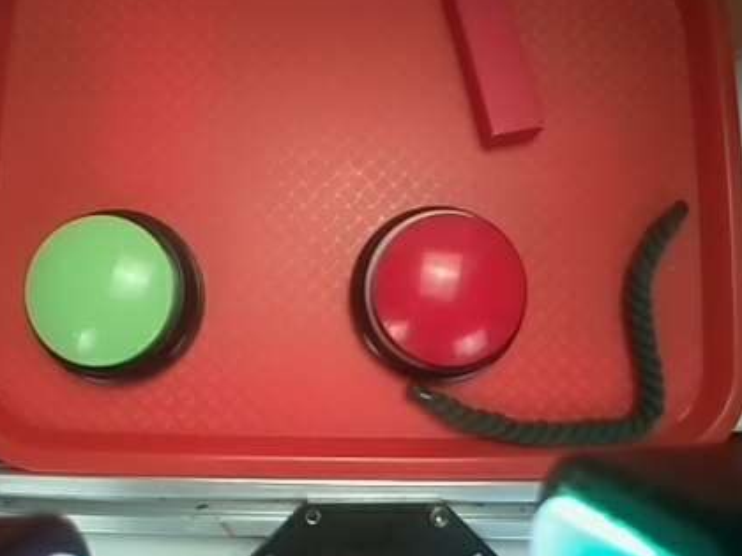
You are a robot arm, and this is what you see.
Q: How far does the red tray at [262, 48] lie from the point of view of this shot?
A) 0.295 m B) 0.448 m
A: A
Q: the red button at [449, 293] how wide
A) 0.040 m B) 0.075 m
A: B
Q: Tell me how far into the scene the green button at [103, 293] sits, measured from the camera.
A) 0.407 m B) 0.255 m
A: B
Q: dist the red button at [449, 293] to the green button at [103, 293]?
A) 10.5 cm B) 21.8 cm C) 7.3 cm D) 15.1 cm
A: D
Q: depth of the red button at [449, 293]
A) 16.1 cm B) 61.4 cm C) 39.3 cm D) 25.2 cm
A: D
